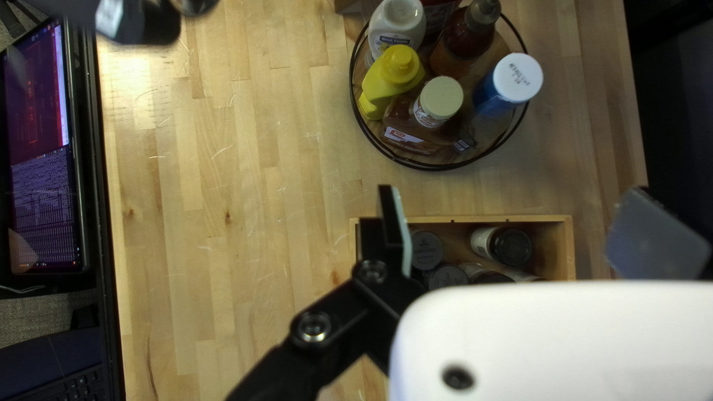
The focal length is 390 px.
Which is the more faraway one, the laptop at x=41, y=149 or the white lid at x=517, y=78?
The laptop
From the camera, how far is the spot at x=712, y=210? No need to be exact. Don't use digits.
Sixty-four centimetres
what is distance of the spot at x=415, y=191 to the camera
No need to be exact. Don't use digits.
Fifty-five centimetres
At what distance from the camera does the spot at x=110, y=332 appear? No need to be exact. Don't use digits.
Fifty-four centimetres
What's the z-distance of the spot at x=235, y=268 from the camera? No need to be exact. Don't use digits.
Fifty-four centimetres
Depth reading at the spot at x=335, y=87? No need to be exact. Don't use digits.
Fifty-six centimetres
